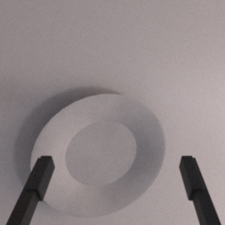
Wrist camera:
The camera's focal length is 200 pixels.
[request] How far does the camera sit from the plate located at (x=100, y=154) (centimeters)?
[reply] 23.4 centimeters
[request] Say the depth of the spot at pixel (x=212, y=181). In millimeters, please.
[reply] 312 millimeters
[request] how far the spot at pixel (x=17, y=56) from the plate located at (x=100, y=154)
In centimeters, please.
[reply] 13.3 centimeters
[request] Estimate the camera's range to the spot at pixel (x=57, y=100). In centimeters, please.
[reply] 20.5 centimeters
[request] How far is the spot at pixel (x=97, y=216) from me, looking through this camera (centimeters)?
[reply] 24.2 centimeters
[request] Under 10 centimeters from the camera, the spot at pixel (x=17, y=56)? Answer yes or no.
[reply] no
